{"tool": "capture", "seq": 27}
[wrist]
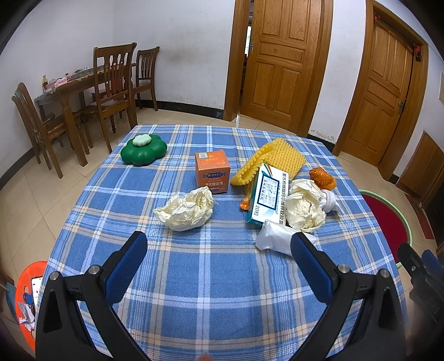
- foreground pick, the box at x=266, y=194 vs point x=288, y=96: The box at x=266, y=194.
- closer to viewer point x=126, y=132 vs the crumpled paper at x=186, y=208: The crumpled paper at x=186, y=208.
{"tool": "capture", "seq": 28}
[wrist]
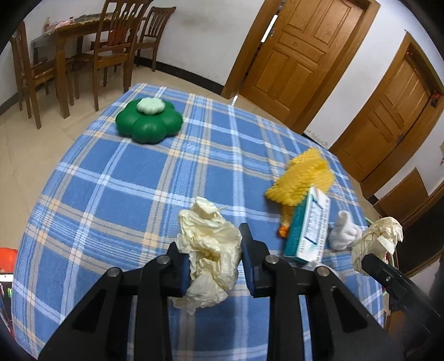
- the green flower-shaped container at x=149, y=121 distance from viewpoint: 0.190 m.
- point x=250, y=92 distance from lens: 1.849 m.
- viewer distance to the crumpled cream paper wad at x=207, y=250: 0.085 m.
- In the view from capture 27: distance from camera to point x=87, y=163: 1.165 m.
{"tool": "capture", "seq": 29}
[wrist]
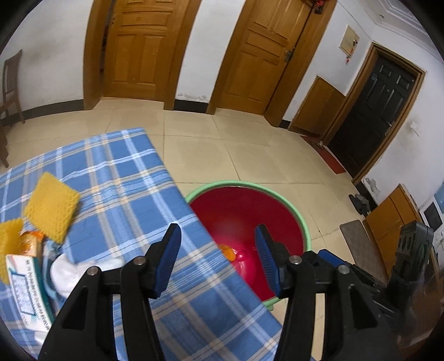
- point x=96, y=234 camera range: 0.166 m.
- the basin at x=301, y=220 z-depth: 0.296 m.
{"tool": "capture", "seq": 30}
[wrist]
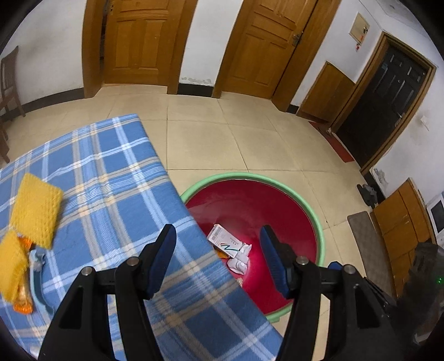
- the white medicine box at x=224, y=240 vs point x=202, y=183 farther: The white medicine box at x=224, y=240.
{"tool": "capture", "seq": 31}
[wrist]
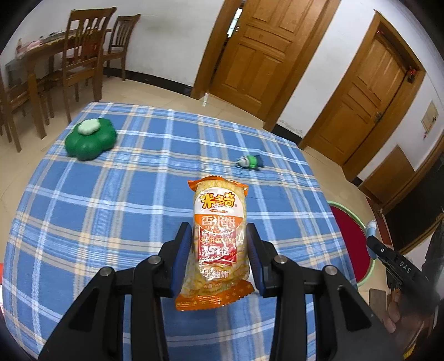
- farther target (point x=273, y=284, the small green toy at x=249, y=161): The small green toy at x=249, y=161.
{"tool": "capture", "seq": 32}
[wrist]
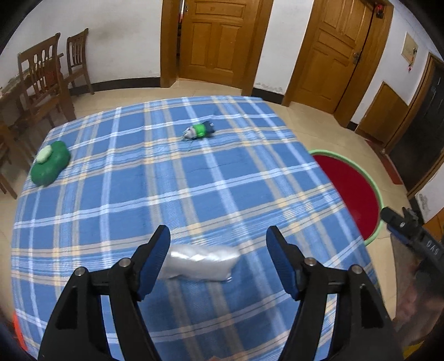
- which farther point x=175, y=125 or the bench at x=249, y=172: Point x=175, y=125.
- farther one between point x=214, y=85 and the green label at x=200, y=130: Point x=214, y=85.
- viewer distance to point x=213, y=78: 1.708 m.
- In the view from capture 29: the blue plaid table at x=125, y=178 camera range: 0.237 m.
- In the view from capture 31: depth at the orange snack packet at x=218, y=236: 0.108 m.
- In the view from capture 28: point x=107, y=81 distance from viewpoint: 1.294 m.
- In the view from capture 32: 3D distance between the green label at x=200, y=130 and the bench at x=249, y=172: 0.101 m.
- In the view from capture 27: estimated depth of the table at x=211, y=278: 0.165 m.
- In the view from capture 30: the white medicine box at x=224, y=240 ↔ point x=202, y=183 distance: 0.207 m.
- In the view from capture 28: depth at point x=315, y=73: 1.313 m.
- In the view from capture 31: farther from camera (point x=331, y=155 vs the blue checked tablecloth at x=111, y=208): Point x=331, y=155.
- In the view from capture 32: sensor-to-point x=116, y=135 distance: 0.253 m.
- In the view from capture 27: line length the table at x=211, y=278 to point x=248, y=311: 0.056 m.
